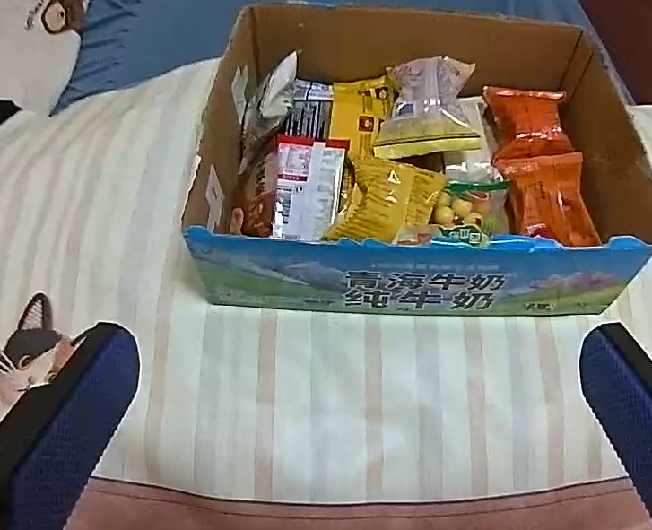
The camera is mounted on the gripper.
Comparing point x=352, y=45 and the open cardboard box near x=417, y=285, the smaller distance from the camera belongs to the open cardboard box near x=417, y=285.
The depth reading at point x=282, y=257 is 33 centimeters.
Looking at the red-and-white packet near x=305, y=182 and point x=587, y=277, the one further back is the red-and-white packet near x=305, y=182.
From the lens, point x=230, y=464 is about 36 centimeters away.
